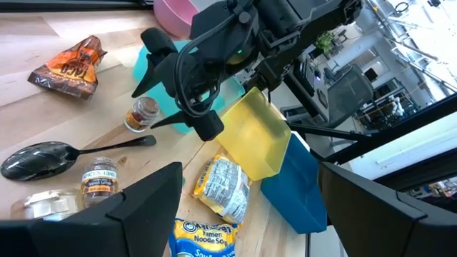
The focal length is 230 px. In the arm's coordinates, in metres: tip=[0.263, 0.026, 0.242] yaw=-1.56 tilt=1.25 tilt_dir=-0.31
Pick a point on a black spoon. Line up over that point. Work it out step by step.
Black spoon: pixel (46, 158)
Spot straight below the gripper: below the image
Gap right in the image ≈ -0.084 m
Gap up in the image ≈ 0.102 m
Image right, in the arm's axes = (cos(yaw), sin(yaw)) = (cos(-1.56), sin(-1.56)) = (0.011, -1.000)
Image up, in the arm's axes = (-sin(yaw), cos(yaw)) = (1.000, 0.011)
Move = gap right × image right + gap up × image up = -0.084 × (0.011, -1.000) + 0.102 × (1.000, 0.011) = (0.101, 0.085) m
Target = tip + move = (0.263, 0.026) + (0.101, 0.085) = (0.364, 0.111) m
Length of the move = √(0.101² + 0.085²) = 0.132 m
Lined up already (within 0.02 m)? 0.132 ≥ 0.02, so no
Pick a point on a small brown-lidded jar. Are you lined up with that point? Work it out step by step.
Small brown-lidded jar: pixel (141, 115)
Spot straight below the gripper: below the image
Gap right in the image ≈ -0.009 m
Gap up in the image ≈ 0.208 m
Image right, in the arm's axes = (cos(yaw), sin(yaw)) = (cos(-1.56), sin(-1.56)) = (0.011, -1.000)
Image up, in the arm's axes = (-sin(yaw), cos(yaw)) = (1.000, 0.011)
Move = gap right × image right + gap up × image up = -0.009 × (0.011, -1.000) + 0.208 × (1.000, 0.011) = (0.208, 0.011) m
Target = tip + move = (0.263, 0.026) + (0.208, 0.011) = (0.471, 0.037) m
Length of the move = √(0.208² + 0.011²) = 0.208 m
Lined up (within 0.02 m)? 0.208 ≥ 0.02, so no
